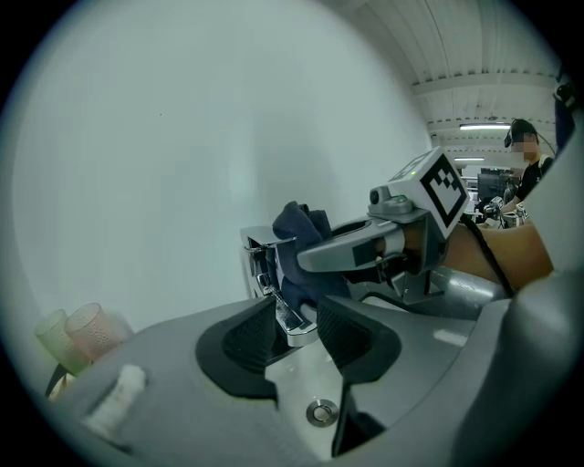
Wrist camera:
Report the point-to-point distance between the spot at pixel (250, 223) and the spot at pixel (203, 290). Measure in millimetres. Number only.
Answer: 146
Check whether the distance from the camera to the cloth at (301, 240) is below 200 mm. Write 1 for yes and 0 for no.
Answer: 1
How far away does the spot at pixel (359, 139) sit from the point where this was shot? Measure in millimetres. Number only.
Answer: 400
